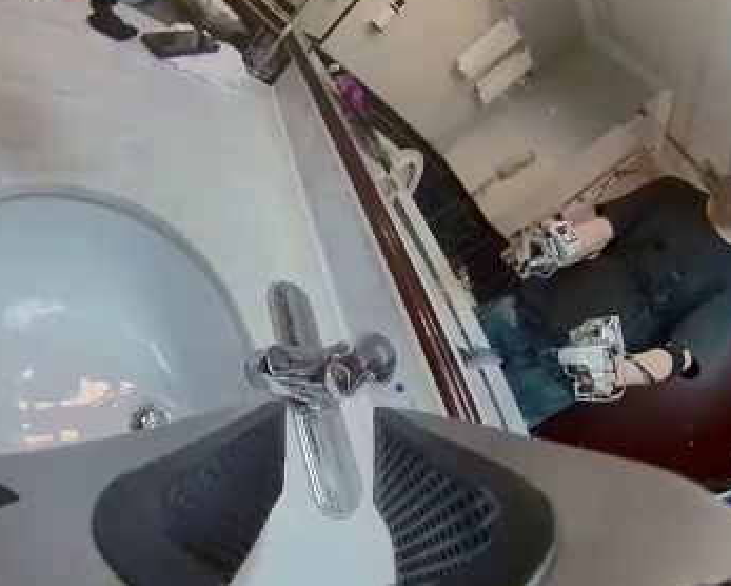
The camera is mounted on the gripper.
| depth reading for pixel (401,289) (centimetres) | 38.8 |
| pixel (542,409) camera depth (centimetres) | 85.7 |
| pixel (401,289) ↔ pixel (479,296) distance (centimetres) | 205.3 |
